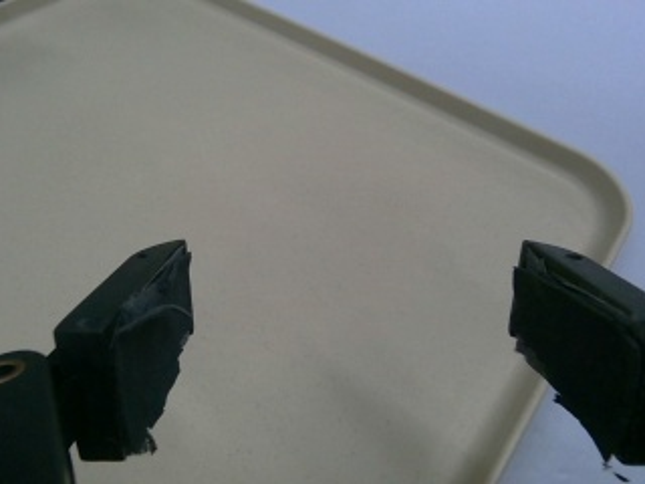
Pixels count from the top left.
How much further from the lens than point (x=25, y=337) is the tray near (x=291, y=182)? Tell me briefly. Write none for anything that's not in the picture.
Just about 4.7 centimeters.
